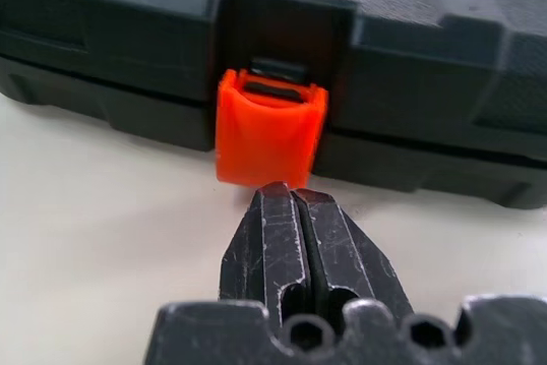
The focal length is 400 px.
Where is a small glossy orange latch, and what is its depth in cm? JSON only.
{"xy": [269, 119], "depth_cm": 9.9}
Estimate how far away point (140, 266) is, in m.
0.117
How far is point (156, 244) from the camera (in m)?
0.121
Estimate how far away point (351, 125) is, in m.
0.113
